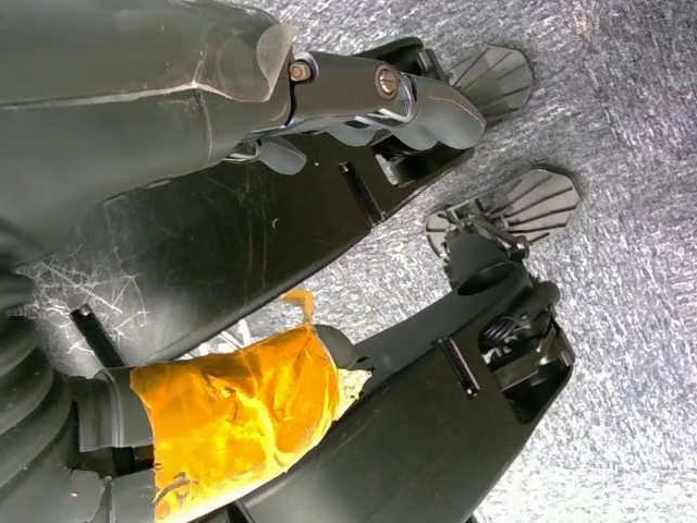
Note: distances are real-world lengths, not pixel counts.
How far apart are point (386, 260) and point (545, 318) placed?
53.0cm

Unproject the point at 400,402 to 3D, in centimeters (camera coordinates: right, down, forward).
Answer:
(2.8, 7.7, 25.5)

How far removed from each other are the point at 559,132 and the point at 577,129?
0.073 feet

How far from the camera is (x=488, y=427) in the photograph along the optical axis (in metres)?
0.28

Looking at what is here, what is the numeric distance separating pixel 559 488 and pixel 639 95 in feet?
2.34

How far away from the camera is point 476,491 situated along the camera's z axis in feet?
0.88

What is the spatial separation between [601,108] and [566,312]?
30.2 cm

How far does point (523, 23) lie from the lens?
0.57m

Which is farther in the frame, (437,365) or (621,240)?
(621,240)

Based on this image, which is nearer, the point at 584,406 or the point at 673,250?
the point at 673,250

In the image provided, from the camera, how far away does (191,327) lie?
8.36 inches

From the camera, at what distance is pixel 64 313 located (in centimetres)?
20.4

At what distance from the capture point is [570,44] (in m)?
0.56

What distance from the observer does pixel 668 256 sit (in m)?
0.60

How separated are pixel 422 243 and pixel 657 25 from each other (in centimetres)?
42.0

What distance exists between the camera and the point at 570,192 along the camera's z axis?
2.026 feet

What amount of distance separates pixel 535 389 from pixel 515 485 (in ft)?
2.43

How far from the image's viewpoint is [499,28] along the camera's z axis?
58.4cm

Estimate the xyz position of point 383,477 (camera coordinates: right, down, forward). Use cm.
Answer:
(1.9, 11.4, 24.5)

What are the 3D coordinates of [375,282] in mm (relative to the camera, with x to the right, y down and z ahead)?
(50, 39, 869)

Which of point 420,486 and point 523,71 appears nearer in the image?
point 420,486

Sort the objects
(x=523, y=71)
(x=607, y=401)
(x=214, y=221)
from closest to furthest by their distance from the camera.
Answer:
1. (x=214, y=221)
2. (x=523, y=71)
3. (x=607, y=401)

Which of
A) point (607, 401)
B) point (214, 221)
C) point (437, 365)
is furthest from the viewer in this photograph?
point (607, 401)
